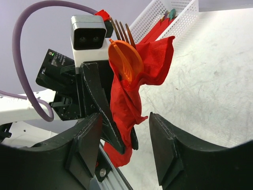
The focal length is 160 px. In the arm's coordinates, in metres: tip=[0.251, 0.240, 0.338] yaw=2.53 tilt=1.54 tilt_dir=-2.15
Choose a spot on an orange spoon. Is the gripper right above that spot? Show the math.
Orange spoon: at (126, 63)
Where the gripper would land: (135, 121)
Gap right in the image: about 0.027 m (measured parallel to the ground, though from here the point appears left of the landing spot)
Gap up in the image: about 0.030 m
Image right, in the arm's axes = (cos(yaw), sin(yaw)) = (cos(2.53), sin(2.53)) = (-0.819, 0.574)
Image up, in the arm's axes = (-sin(yaw), cos(yaw)) = (-0.574, -0.819)
Move = gap right * image right + gap up * image up = 0.027 * (-0.819, 0.574) + 0.030 * (-0.574, -0.819) = (-0.039, -0.009) m
Goal = tip + move = (0.251, 0.240) + (-0.039, -0.009) = (0.212, 0.231) m
Length of the move = sqrt((-0.039)^2 + (-0.009)^2) = 0.040 m
Lined up (within 0.02 m)? 0.040 >= 0.02, so no
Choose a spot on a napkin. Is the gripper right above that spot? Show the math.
Napkin: at (133, 98)
Where the gripper would land: (135, 121)
Gap right in the image: about 0.012 m
Gap up in the image: about 0.014 m
Image right, in the arm's axes = (cos(yaw), sin(yaw)) = (cos(2.53), sin(2.53)) = (-0.819, 0.574)
Image up, in the arm's axes = (-sin(yaw), cos(yaw)) = (-0.574, -0.819)
Move = gap right * image right + gap up * image up = 0.012 * (-0.819, 0.574) + 0.014 * (-0.574, -0.819) = (-0.018, -0.005) m
Goal = tip + move = (0.251, 0.240) + (-0.018, -0.005) = (0.233, 0.235) m
Length of the move = sqrt((-0.018)^2 + (-0.005)^2) = 0.019 m
Lined up (within 0.02 m)? 0.019 < 0.02, so yes
